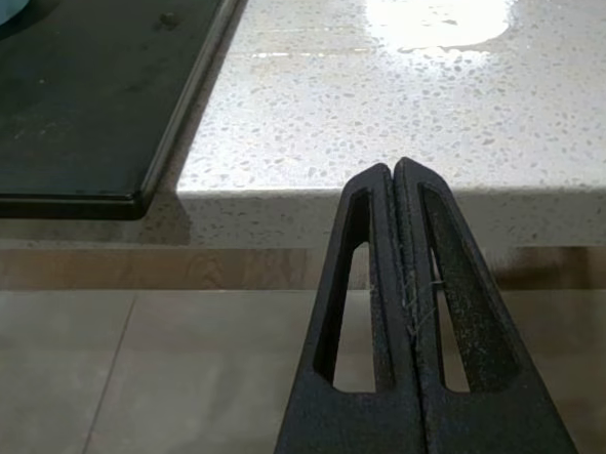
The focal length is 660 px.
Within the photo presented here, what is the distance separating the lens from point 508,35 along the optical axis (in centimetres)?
34.8

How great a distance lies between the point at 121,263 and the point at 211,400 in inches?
15.23

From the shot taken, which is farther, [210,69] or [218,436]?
[218,436]

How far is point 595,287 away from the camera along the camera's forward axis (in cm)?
126.1

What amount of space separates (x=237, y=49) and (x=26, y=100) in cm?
11.1

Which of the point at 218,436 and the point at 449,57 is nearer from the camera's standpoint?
the point at 449,57

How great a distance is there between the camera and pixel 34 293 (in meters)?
1.373

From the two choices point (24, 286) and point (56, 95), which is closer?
point (56, 95)

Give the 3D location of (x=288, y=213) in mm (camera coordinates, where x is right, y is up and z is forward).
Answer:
(-6, 6, 291)

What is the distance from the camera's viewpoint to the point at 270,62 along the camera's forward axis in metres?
0.345

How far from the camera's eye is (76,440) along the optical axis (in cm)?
113.7

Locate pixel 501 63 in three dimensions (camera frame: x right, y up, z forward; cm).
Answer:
(10.2, 8.4, 33.0)

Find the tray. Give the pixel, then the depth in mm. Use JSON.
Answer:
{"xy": [21, 95], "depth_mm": 346}

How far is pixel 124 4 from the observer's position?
395mm

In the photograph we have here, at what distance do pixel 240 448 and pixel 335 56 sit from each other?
89.7 cm

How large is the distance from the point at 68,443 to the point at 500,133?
1.052 metres

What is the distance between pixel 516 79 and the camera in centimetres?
32.0

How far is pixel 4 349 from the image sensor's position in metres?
1.282
